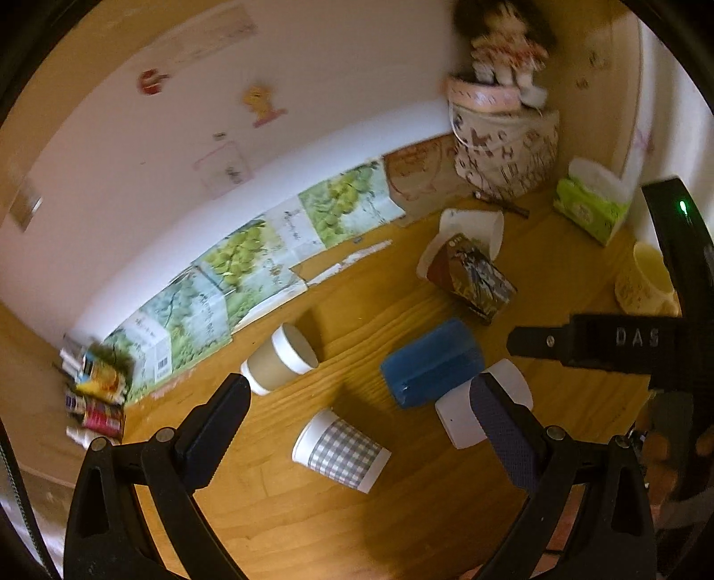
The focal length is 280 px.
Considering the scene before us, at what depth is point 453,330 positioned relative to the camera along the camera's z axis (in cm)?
27.5

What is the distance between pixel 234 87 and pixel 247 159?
0.111 m

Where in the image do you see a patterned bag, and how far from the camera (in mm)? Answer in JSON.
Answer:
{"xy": [504, 152], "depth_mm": 355}

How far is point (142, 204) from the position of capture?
0.941 feet

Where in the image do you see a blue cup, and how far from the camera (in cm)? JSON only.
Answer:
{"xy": [433, 364], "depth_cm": 26.7}

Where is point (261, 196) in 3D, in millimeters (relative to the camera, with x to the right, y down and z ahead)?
(-147, -156, 383)

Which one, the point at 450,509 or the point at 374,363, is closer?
the point at 450,509

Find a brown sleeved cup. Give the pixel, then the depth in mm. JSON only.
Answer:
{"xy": [279, 366], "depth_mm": 312}

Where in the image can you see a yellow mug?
[647, 279]

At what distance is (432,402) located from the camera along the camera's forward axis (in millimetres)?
293

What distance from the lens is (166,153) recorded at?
0.857ft

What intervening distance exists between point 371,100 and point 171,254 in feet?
1.311

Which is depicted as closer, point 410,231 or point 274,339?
point 274,339

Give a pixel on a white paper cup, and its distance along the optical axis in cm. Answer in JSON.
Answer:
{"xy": [478, 225], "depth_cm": 34.0}

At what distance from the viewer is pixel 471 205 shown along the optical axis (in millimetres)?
450

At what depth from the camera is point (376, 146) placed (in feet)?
1.339

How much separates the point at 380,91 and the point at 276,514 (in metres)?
0.609

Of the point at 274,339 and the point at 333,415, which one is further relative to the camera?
the point at 274,339

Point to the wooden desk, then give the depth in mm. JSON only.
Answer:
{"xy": [277, 513], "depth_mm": 251}

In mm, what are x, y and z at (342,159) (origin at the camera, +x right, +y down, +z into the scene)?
(-23, -224, 400)

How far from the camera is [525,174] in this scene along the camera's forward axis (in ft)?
1.316

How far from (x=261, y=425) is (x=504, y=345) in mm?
332

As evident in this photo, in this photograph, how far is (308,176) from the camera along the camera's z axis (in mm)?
395
